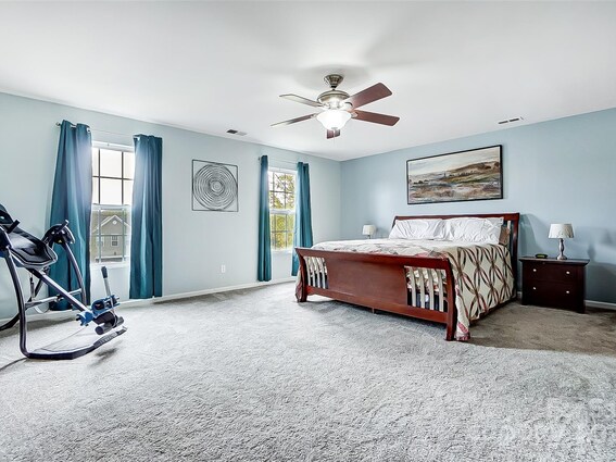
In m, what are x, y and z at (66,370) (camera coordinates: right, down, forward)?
(-1.75, 1.01, 2.43)

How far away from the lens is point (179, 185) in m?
4.80

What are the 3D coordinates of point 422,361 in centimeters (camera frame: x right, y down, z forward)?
(87, 99, 250)

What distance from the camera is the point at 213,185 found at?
5.14m

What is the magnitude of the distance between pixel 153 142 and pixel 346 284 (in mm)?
3168

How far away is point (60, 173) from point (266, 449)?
382cm

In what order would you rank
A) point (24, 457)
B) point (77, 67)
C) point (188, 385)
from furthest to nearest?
point (77, 67) > point (188, 385) > point (24, 457)

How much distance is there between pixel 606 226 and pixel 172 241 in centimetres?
563

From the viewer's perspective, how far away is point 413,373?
7.55 feet

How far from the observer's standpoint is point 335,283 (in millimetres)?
4106

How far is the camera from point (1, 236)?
2.52 m

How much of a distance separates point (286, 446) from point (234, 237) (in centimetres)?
410

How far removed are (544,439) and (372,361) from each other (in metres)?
1.14

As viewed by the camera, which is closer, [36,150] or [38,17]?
[38,17]

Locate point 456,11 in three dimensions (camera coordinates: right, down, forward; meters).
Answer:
(0.98, -1.44, 2.16)

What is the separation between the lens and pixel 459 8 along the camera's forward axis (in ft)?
6.97

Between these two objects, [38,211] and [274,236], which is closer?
[38,211]

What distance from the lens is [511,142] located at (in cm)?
477

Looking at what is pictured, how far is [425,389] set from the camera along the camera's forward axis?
207cm

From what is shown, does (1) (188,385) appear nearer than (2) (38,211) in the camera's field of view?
Yes

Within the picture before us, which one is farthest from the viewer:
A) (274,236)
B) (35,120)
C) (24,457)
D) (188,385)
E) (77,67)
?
(274,236)

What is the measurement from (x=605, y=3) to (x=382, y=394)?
284 centimetres

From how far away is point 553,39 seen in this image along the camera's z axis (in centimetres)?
247
